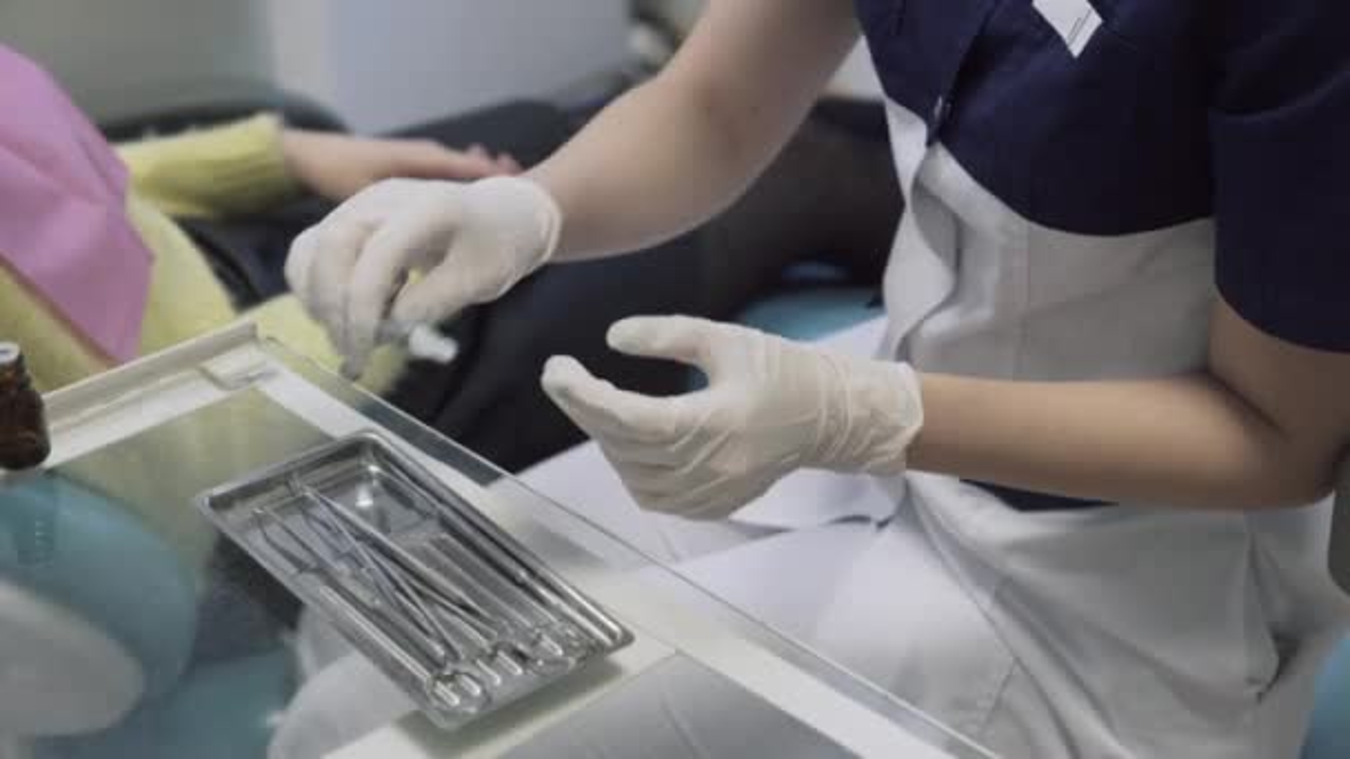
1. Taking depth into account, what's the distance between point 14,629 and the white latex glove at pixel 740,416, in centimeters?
The distance separating point 14,629 and the white latex glove at pixel 740,416 is roughly 34.7 cm.
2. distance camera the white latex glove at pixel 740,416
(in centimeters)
The white latex glove at pixel 740,416 sits 103.8 cm from the camera.
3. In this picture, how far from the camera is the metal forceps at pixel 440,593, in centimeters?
From the viewpoint of this photo, the metal forceps at pixel 440,593 is 100.8 cm away.
